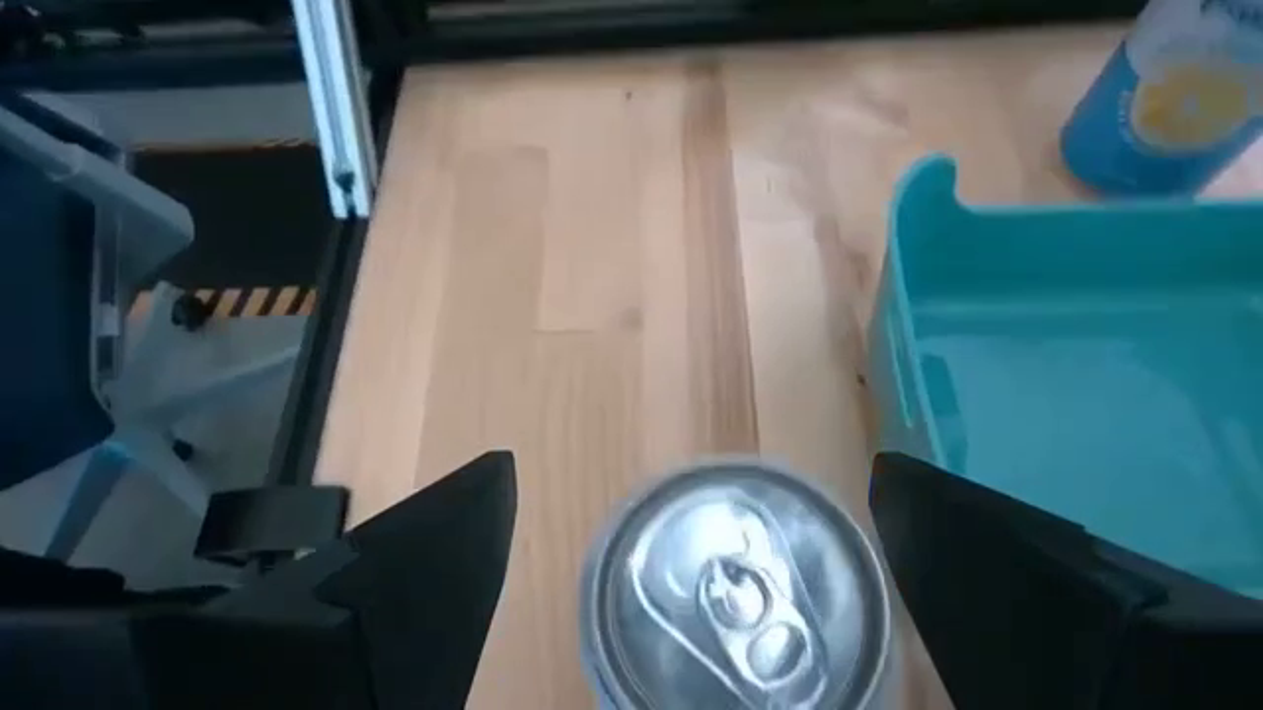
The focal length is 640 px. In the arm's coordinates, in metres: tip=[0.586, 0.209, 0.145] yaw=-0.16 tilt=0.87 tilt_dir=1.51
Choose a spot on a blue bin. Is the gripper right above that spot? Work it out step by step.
Blue bin: pixel (1068, 328)
Going straight down, the gripper lands at: (707, 597)
Offset right in the image ≈ 0.157 m
Offset up in the image ≈ 0.103 m
Image right, in the arm's axes = (cos(yaw), sin(yaw)) = (cos(-0.16), sin(-0.16)) = (0.987, -0.159)
Image up, in the arm's axes = (-sin(yaw), cos(yaw)) = (0.159, 0.987)
Move = offset right × image right + offset up × image up = 0.157 × (0.987, -0.159) + 0.103 × (0.159, 0.987) = (0.171, 0.077) m
New position = tip + move = (0.586, 0.209) + (0.171, 0.077) = (0.757, 0.286) m
Distance to move = √(0.171² + 0.077²) = 0.188 m
Lined up (within 0.02 m)? 0.188 ≥ 0.02, so no
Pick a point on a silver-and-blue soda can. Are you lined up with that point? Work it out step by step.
Silver-and-blue soda can: pixel (1165, 125)
Going straight down, the gripper lands at: (707, 597)
Offset right in the image ≈ 0.194 m
Offset up in the image ≈ 0.170 m
Image right, in the arm's axes = (cos(yaw), sin(yaw)) = (cos(-0.16), sin(-0.16)) = (0.987, -0.159)
Image up, in the arm's axes = (-sin(yaw), cos(yaw)) = (0.159, 0.987)
Move = offset right × image right + offset up × image up = 0.194 × (0.987, -0.159) + 0.170 × (0.159, 0.987) = (0.219, 0.137) m
New position = tip + move = (0.586, 0.209) + (0.219, 0.137) = (0.805, 0.346) m
Distance to move = √(0.219² + 0.137²) = 0.258 m
Lined up (within 0.02 m)? 0.258 ≥ 0.02, so no
